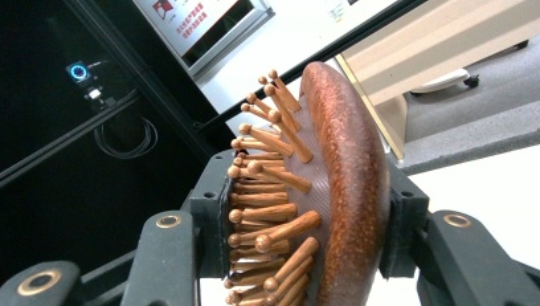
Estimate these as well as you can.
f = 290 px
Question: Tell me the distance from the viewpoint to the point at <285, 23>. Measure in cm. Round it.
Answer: The camera is 123 cm from the point at <285, 23>.

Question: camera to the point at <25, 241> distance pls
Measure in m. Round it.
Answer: 1.01 m or so.

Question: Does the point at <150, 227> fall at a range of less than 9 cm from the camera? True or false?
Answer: true

